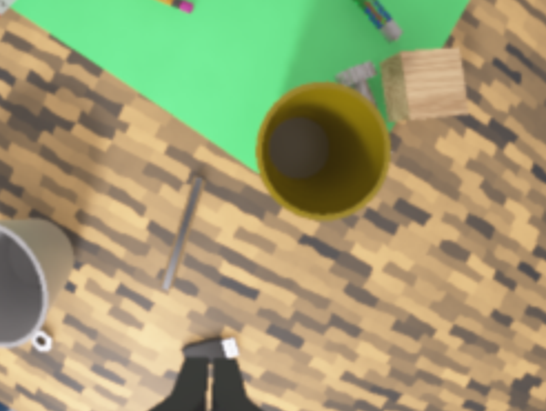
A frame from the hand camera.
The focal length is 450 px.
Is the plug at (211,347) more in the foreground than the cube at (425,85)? no
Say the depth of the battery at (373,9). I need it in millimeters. 288 mm
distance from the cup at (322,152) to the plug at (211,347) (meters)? 0.165 m
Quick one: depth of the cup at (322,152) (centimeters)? 30.9 cm
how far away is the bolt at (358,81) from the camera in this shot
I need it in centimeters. 28.1 cm
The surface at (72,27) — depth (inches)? 11.2 in
